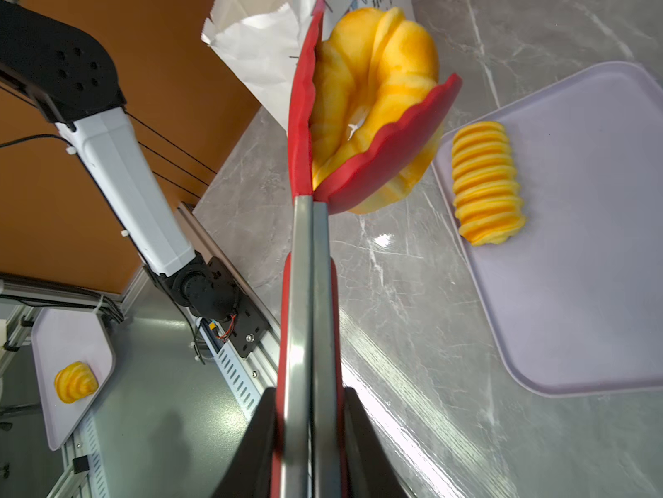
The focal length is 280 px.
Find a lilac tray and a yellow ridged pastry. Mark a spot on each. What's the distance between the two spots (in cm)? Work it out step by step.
Lilac tray: pixel (596, 289), depth ≈ 27.4 cm
Yellow ridged pastry: pixel (486, 189), depth ≈ 31.2 cm
Difference in the image plane ≈ 13.0 cm
Depth difference = 31.2 - 27.4 = 3.8 cm
Straight-line distance = √(difference in the image plane² + depth difference²) = √(13.0² + 3.8²) = 13.5 cm
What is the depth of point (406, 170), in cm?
12.4
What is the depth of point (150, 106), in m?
0.557
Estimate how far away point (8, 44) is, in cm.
21.3
